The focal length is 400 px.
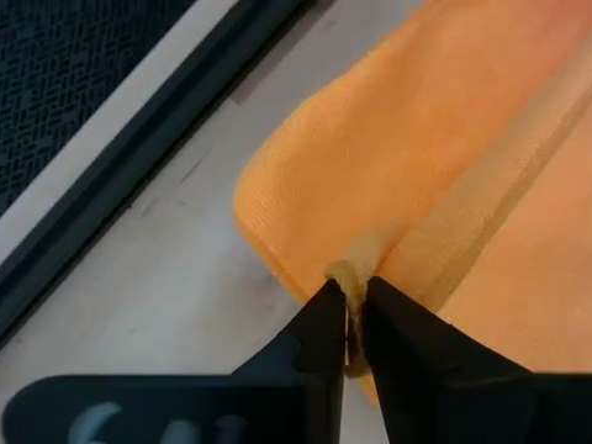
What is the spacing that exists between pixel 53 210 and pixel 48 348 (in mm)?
72

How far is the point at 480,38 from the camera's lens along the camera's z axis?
0.603 ft

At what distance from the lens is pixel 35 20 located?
493mm

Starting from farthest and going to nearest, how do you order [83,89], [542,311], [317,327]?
[83,89], [542,311], [317,327]

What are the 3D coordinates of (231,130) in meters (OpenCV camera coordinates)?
(-0.032, -0.046, 0.202)

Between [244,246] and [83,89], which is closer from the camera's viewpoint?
[244,246]

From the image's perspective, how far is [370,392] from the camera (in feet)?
0.64

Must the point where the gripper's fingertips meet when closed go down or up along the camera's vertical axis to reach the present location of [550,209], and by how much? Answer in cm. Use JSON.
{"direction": "up", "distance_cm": 2.6}

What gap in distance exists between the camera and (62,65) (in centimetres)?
49.1

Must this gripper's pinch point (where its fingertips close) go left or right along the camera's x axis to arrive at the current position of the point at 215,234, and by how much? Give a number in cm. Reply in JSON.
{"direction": "left", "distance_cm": 5.5}

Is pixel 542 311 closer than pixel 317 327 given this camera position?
No

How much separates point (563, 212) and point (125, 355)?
22.1 centimetres

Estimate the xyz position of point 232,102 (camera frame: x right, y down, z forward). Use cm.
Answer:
(-3.2, -6.0, 20.2)

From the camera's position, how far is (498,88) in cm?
18.1

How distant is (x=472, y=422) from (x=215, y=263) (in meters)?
0.17

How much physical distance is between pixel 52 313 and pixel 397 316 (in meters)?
0.19

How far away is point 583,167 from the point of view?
0.570ft

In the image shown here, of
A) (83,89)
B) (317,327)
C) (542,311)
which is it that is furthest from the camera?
(83,89)

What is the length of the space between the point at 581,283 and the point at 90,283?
0.24 m

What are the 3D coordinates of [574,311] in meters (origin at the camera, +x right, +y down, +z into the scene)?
(0.129, 0.041, 0.177)

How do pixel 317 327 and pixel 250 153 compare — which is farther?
pixel 250 153

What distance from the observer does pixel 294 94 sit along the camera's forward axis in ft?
0.66

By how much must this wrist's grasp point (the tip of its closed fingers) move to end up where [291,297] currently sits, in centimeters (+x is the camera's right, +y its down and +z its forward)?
(-1.7, 1.7, 8.6)

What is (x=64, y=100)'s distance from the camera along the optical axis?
489mm

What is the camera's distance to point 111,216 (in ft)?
0.67

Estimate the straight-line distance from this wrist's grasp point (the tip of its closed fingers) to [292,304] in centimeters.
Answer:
9.3
